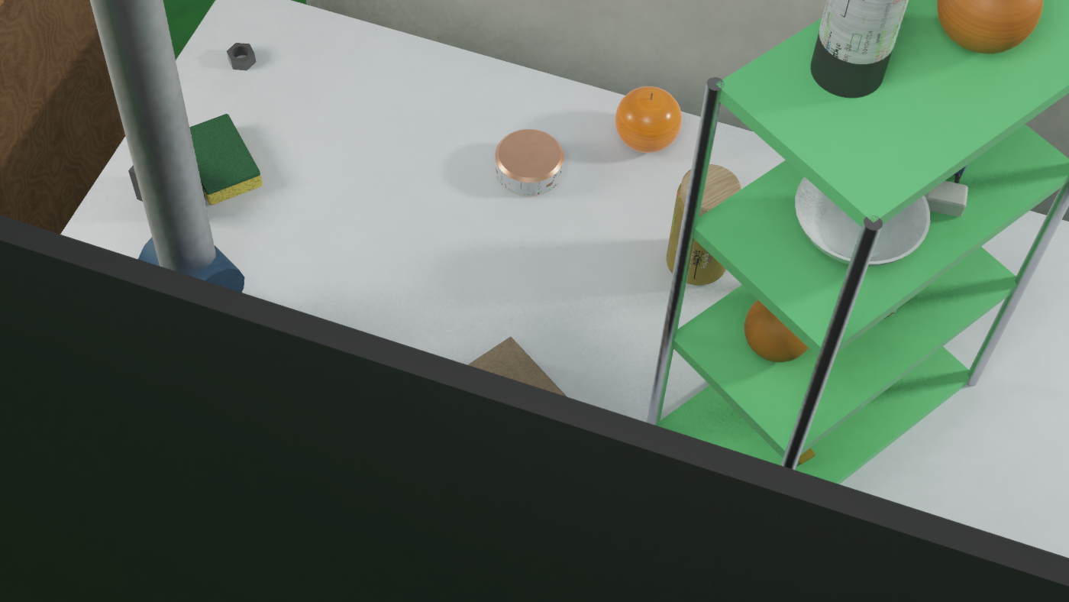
Which is further into the scene, the charger at pixel (x=948, y=198) or the sponge at pixel (x=223, y=160)?

sponge

camera to the nut at pixel (x=240, y=51) distance pls
(in m) Just the number.

2.02

Tell me how far into the scene the spot at pixel (x=116, y=123) sits, measured from the camera. (in m) Just the number.

2.28

Report the depth value at the spot at pixel (x=306, y=330). (in m) Just the number.

1.08

What is the distance between the spot at pixel (x=116, y=123) and the can at pixel (x=528, y=162), measured point to point in m? Just the number.

0.73

Find the depth of the spot at pixel (x=169, y=569). (in m) Just the number.

1.57

